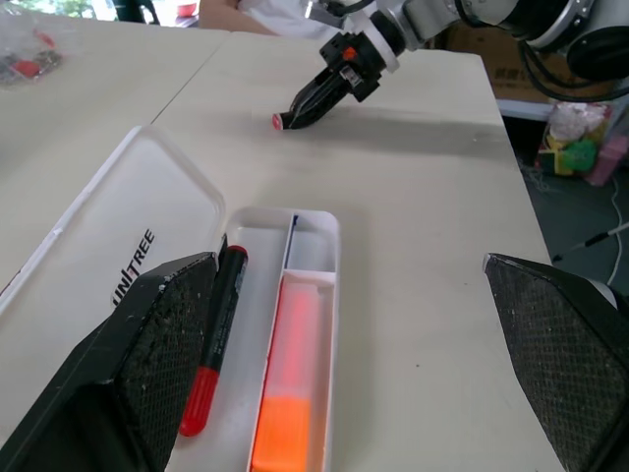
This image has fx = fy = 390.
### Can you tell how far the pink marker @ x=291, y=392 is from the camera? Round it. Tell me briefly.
The pink marker @ x=291, y=392 sits about 21 cm away.

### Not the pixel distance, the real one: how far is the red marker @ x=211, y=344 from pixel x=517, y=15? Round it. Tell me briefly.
Around 35 cm, point to point.

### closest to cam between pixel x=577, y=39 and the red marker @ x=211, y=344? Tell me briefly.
It looks like the red marker @ x=211, y=344 is nearer.

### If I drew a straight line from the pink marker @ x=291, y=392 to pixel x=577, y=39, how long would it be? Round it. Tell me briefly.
Around 36 cm, point to point.

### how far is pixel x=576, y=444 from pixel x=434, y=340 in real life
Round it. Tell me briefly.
roughly 19 cm

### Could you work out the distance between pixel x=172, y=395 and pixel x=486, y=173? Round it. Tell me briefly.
Just about 38 cm.

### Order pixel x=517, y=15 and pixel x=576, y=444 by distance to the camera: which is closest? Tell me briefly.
Pixel x=576, y=444, by the look of it.

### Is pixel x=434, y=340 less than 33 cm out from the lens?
Yes.

